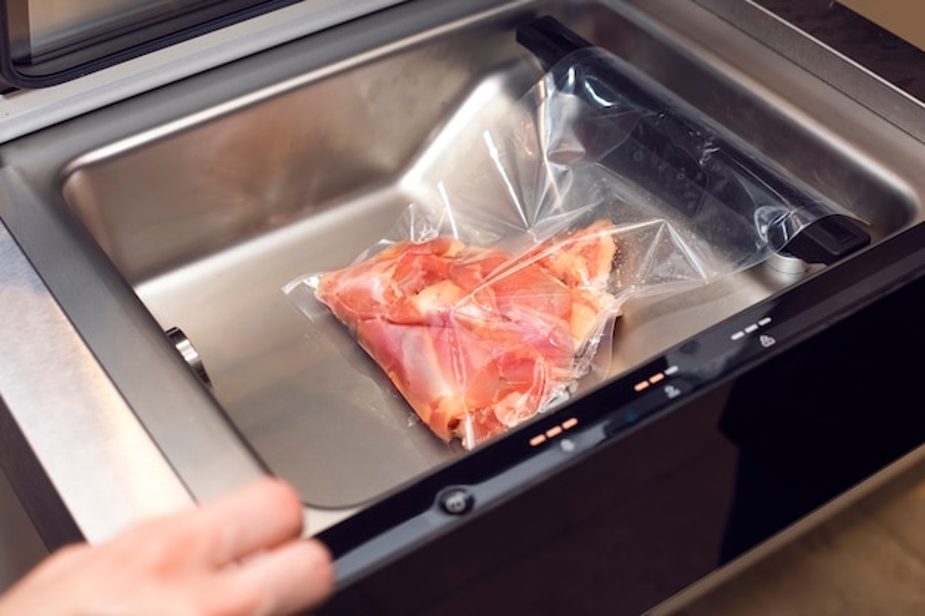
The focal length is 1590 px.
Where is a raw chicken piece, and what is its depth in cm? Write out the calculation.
Position in the image: (476, 325)
Edges: (355, 334), (612, 305)
Apparent size = sqrt((612 - 355)^2 + (334 - 305)^2) = 259 px
Actual size: about 14.1 cm
Distance = focal length * actual size / apparent size = 1590 * 14.1 / 259 = 86.6 cm
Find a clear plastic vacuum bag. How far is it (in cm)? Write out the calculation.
Position in the image: (551, 248)
Edges: (365, 350), (738, 151)
Apparent size = sqrt((738 - 365)^2 + (350 - 151)^2) = 423 px
Actual size: about 23.8 cm
Distance = focal length * actual size / apparent size = 1590 * 23.8 / 423 = 89.5 cm
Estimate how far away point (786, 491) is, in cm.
82.3
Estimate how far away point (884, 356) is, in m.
0.815
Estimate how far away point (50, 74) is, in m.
0.837
